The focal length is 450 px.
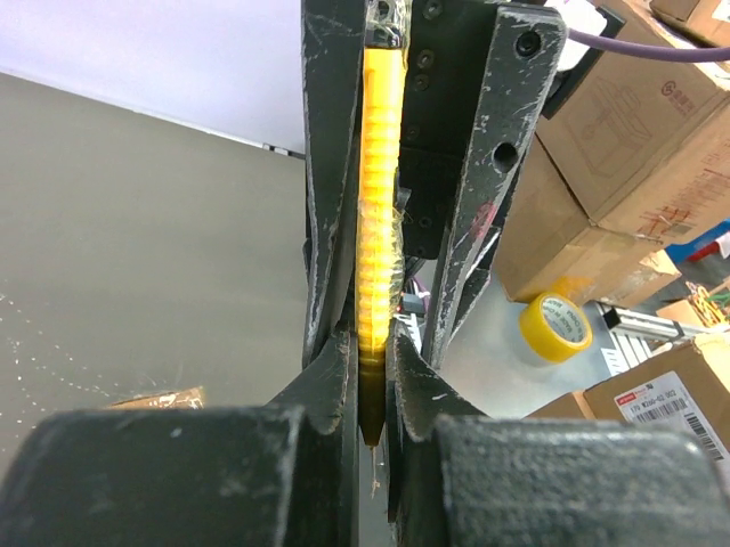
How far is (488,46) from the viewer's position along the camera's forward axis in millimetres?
146

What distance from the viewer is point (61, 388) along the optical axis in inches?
14.94

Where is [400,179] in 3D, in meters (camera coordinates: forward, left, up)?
(0.180, -0.012, 0.038)

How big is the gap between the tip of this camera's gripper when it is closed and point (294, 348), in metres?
0.365

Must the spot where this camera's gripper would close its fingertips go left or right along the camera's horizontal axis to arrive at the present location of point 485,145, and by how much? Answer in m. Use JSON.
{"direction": "right", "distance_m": 0.035}

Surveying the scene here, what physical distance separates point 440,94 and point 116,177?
20.08 inches

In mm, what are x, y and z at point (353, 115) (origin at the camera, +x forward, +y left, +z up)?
(142, 6, 51)

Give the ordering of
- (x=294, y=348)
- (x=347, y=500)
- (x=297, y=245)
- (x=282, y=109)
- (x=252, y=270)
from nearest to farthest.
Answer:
(x=347, y=500), (x=294, y=348), (x=252, y=270), (x=297, y=245), (x=282, y=109)

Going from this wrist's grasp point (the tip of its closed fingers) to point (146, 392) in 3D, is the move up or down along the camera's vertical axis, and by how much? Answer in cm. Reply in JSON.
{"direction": "down", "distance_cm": 9.0}

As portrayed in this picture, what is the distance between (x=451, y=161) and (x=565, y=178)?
490 mm

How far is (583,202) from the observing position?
0.569 m

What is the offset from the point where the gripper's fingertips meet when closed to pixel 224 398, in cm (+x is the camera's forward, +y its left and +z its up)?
(28.3, 14.4, -10.2)

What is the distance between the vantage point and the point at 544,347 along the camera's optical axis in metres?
0.636

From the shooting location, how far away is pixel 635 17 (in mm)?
499

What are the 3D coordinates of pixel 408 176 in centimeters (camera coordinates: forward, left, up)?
(17.8, -1.5, 3.9)

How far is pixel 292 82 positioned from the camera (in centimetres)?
65.6

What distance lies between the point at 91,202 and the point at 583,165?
1.963 feet

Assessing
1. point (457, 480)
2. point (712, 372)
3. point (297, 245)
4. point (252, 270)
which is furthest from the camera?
point (297, 245)

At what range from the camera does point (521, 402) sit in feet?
1.907

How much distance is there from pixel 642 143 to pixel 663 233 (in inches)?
6.14

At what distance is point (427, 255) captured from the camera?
19.9 centimetres

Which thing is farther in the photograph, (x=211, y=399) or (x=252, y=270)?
(x=252, y=270)

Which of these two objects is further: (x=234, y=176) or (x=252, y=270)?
(x=234, y=176)

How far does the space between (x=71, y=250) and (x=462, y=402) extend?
50.3cm

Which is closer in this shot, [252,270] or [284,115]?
[252,270]

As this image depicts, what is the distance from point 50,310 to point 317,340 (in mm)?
399

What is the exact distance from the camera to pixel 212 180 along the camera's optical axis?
0.601 metres
